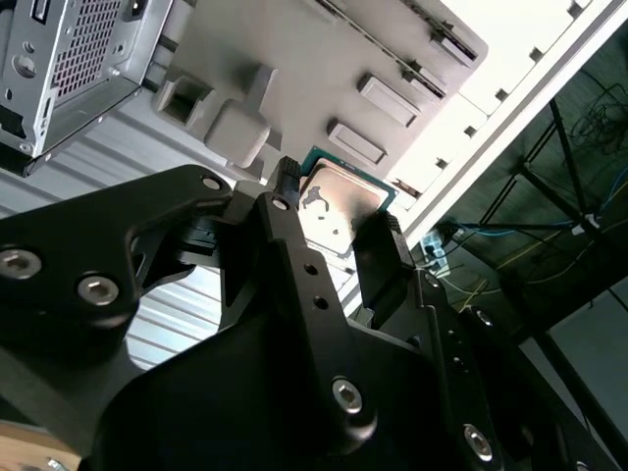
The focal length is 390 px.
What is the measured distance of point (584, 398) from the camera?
108.6cm

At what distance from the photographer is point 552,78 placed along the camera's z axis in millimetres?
343

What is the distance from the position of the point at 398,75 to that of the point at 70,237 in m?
0.32

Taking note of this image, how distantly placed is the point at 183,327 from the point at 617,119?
144.4cm

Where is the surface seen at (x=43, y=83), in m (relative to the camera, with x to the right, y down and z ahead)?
(-0.119, -0.066, 0.170)

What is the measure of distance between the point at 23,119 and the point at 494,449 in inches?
8.70

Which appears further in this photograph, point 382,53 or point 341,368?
point 382,53

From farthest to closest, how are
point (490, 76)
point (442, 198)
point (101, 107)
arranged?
point (442, 198) > point (490, 76) > point (101, 107)

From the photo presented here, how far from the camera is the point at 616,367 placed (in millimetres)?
1091

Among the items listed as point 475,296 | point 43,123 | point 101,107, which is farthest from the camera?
point 475,296

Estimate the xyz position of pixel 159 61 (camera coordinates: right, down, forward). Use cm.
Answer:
(-13.0, -14.6, 32.6)

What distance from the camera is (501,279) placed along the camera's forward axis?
1.53m

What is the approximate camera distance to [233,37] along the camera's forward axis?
0.31 metres

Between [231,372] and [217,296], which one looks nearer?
[231,372]

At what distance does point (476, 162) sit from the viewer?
1.263ft

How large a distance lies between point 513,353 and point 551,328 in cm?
141.1

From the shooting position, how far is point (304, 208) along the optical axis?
0.481ft

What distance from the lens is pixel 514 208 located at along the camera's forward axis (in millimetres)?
1373

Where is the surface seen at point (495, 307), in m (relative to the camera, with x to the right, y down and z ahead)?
(0.770, 0.314, 1.633)

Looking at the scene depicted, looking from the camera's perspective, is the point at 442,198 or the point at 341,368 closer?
the point at 341,368

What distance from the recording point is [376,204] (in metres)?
0.15

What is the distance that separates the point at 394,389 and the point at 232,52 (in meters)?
0.31

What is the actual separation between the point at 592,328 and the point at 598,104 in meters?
0.70
